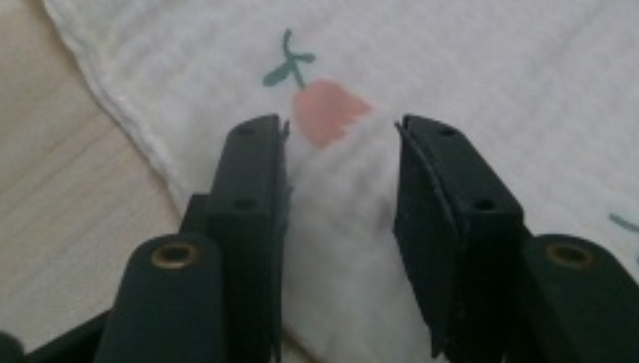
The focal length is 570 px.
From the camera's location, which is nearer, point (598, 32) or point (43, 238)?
point (43, 238)

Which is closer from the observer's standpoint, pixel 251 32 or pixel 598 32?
pixel 251 32

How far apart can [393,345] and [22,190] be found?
0.07 meters

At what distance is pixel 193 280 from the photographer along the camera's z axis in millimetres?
65

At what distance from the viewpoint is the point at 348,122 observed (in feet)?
0.36

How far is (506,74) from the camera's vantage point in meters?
0.14

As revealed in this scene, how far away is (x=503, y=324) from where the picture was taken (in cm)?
7.8

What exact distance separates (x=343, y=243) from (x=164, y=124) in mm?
47

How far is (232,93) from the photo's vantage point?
0.12m

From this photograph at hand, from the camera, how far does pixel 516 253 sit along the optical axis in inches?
2.91

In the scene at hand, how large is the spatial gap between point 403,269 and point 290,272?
0.02 meters

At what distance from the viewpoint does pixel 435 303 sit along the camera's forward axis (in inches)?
3.21

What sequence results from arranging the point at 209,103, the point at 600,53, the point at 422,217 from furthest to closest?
1. the point at 600,53
2. the point at 209,103
3. the point at 422,217

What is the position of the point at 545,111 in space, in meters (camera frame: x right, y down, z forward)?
(0.054, -0.017, 0.138)

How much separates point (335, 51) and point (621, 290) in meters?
0.09

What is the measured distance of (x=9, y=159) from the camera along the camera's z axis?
10.9 centimetres

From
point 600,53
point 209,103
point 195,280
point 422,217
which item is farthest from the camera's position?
point 600,53

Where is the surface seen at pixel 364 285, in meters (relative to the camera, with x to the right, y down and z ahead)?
(0.007, 0.017, 0.095)

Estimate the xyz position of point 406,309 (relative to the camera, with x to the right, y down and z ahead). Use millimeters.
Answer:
(14, 20, 95)

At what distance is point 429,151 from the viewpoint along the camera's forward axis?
0.09 m

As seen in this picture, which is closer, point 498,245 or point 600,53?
point 498,245

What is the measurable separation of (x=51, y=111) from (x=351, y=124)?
62mm
